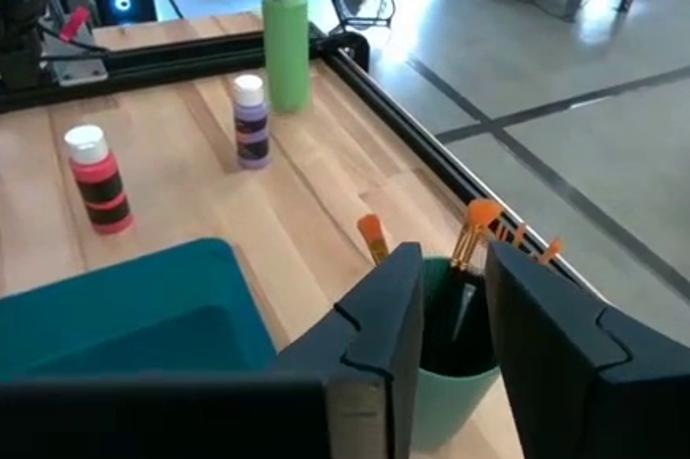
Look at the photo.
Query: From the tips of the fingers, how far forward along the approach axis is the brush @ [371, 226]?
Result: 16.0 centimeters
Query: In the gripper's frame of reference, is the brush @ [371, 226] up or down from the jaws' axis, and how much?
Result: down by 6.8 centimeters
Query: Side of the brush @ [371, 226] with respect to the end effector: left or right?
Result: left
